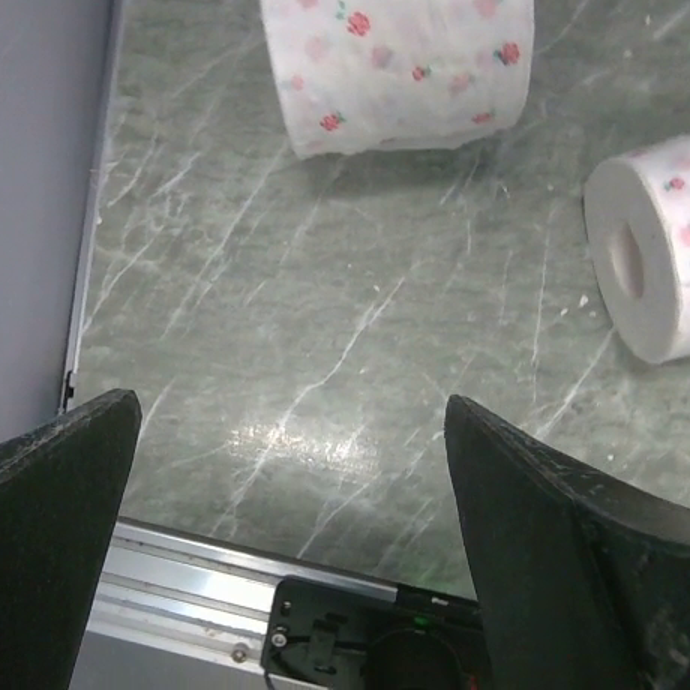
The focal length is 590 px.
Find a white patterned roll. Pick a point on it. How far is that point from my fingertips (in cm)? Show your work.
Where the fingertips would meet: pixel (318, 408), depth: about 14.9 cm
White patterned roll: pixel (393, 59), depth: about 25.5 cm
Ahead = object depth - fingertip depth = 25.5 - 14.9 = 10.6 cm
Right of the fingertips: about 3.4 cm
Down from the fingertips: about -13.9 cm
Total distance = sqrt(ahead^2 + right^2 + down^2) = sqrt(10.6^2 + 3.4^2 + (-13.9)^2) = 17.8 cm
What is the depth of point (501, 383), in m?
0.37
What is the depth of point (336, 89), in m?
0.26
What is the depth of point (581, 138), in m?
0.34
